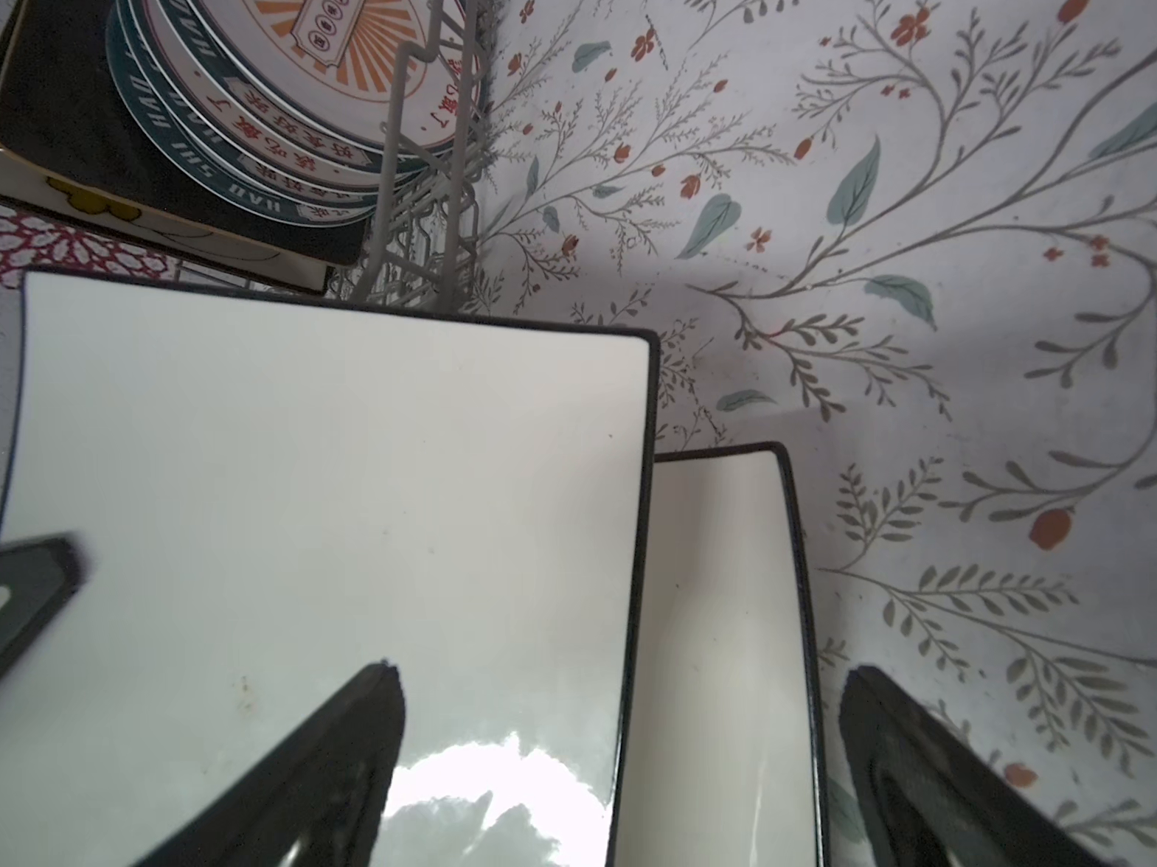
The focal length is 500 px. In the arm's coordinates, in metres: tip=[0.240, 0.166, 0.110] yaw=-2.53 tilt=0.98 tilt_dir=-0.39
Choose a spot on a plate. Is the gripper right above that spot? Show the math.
Plate: pixel (335, 85)
Where the gripper would land: (779, 649)
Gap right in the image ≈ -0.212 m
Gap up in the image ≈ 0.290 m
Image right, in the arm's axes = (cos(yaw), sin(yaw)) = (cos(-2.53), sin(-2.53)) = (-0.819, -0.574)
Image up, in the arm's axes = (-sin(yaw), cos(yaw)) = (0.574, -0.819)
Move = gap right * image right + gap up * image up = -0.212 * (-0.819, -0.574) + 0.290 * (0.574, -0.819) = (0.340, -0.116) m
New position = tip + move = (0.240, 0.166) + (0.340, -0.116) = (0.580, 0.050) m
Distance to move = sqrt(0.340^2 + (-0.116)^2) = 0.359 m
Lined up (within 0.02 m)? 0.359 >= 0.02, so no
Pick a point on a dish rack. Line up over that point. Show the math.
Dish rack: pixel (424, 229)
Where the gripper would land: (779, 649)
Gap right in the image ≈ -0.256 m
Gap up in the image ≈ 0.265 m
Image right, in the arm's axes = (cos(yaw), sin(yaw)) = (cos(-2.53), sin(-2.53)) = (-0.819, -0.574)
Image up, in the arm's axes = (-sin(yaw), cos(yaw)) = (0.574, -0.819)
Move = gap right * image right + gap up * image up = -0.256 * (-0.819, -0.574) + 0.265 * (0.574, -0.819) = (0.362, -0.070) m
New position = tip + move = (0.240, 0.166) + (0.362, -0.070) = (0.602, 0.096) m
Distance to move = sqrt(0.362^2 + (-0.070)^2) = 0.369 m
Lined up before moving (within 0.02 m)? 0.369 >= 0.02, so no
